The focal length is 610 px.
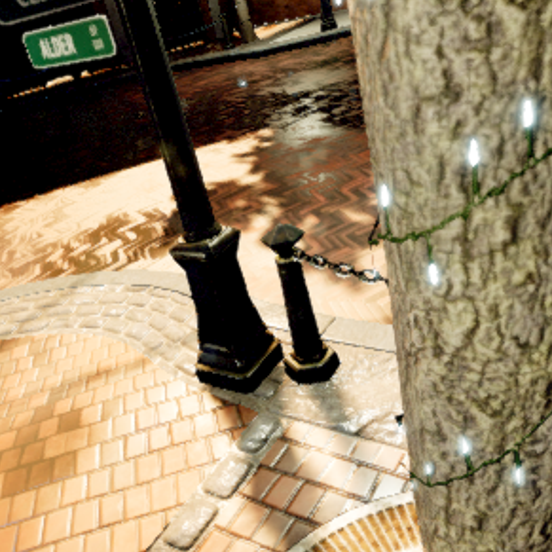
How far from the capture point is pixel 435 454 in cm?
107

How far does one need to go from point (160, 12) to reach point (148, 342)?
17.1 metres

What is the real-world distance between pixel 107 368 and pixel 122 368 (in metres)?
0.12

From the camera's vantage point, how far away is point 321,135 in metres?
7.73

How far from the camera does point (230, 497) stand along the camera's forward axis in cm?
269

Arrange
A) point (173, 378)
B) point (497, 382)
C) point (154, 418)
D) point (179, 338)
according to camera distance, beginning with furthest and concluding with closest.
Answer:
point (179, 338) > point (173, 378) > point (154, 418) > point (497, 382)

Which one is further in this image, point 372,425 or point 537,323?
point 372,425

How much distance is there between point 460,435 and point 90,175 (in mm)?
8368

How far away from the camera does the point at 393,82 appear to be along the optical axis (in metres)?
0.74

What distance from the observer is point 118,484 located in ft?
9.57

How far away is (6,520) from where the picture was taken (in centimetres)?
285

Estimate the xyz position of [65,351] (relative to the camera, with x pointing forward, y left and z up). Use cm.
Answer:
(434, 154, -56)

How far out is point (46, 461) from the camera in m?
3.16

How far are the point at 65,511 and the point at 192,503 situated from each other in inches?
25.3

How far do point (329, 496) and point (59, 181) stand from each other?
7.37 meters

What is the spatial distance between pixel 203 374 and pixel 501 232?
110 inches

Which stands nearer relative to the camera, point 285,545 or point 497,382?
point 497,382

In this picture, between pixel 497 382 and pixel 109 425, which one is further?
pixel 109 425

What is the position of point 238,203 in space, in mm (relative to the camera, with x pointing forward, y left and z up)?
(6266, 405, 740)

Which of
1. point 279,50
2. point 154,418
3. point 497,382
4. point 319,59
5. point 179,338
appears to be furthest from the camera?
point 279,50

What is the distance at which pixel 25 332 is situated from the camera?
467 cm

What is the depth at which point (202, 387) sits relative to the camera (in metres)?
3.43

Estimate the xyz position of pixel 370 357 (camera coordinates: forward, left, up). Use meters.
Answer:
(3.36, -0.51, -0.45)
